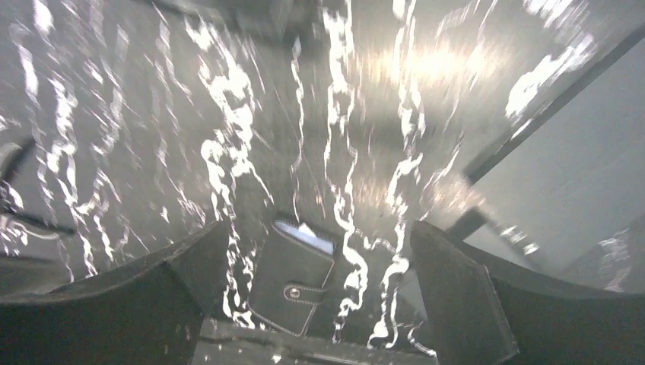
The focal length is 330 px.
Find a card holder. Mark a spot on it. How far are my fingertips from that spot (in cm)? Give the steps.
Where the fingertips would meet: pixel (318, 228), depth ≈ 14.9 cm
Card holder: pixel (292, 279), depth ≈ 35.4 cm
Ahead = object depth - fingertip depth = 35.4 - 14.9 = 20.5 cm
Right of the fingertips ≈ -3.1 cm
Down from the fingertips ≈ 8.1 cm
Straight-line distance = √(ahead² + right² + down²) = √(20.5² + (-3.1)² + 8.1²) = 22.3 cm
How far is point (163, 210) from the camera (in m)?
0.373
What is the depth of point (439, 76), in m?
0.272
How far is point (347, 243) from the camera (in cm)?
32.8
